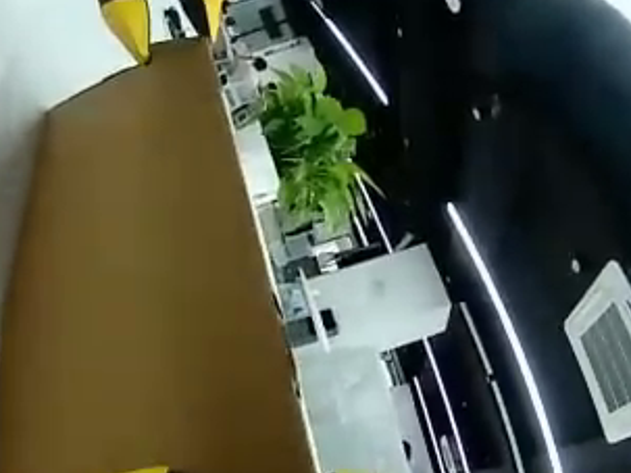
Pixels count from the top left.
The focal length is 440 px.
Depth comparison of the green plant seen at <319, 151> and the spot at <196, 128>: the farther is the green plant seen at <319, 151>.
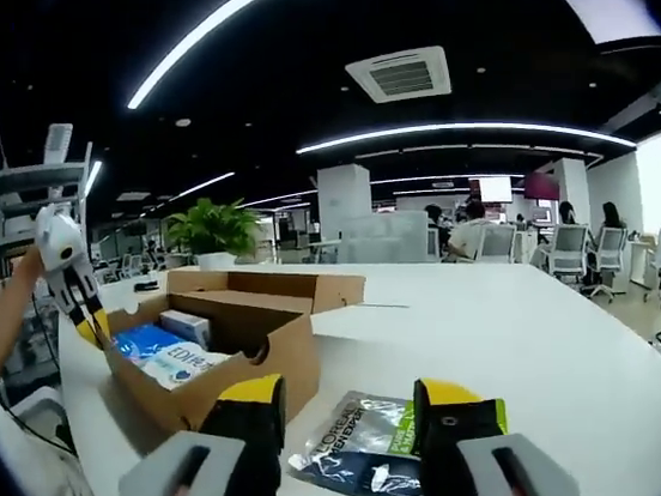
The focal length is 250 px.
Depth comparison of the bench seen at <538, 345> and the dark soft packet seen at <368, 446>: the farther is the bench.
